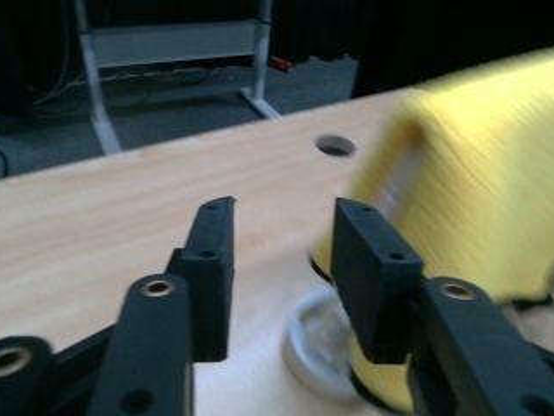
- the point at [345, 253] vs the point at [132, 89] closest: point at [345, 253]
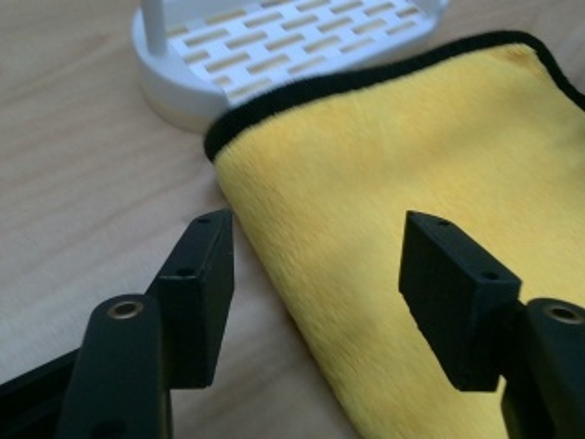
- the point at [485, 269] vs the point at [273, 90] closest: point at [485, 269]
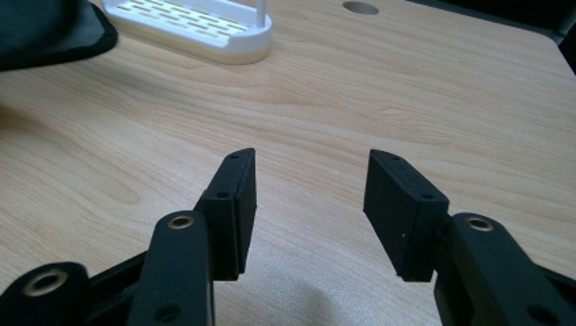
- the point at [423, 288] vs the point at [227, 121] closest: point at [423, 288]
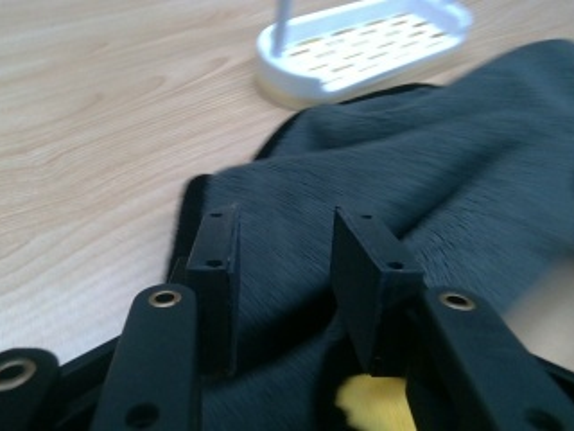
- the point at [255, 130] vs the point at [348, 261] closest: point at [348, 261]
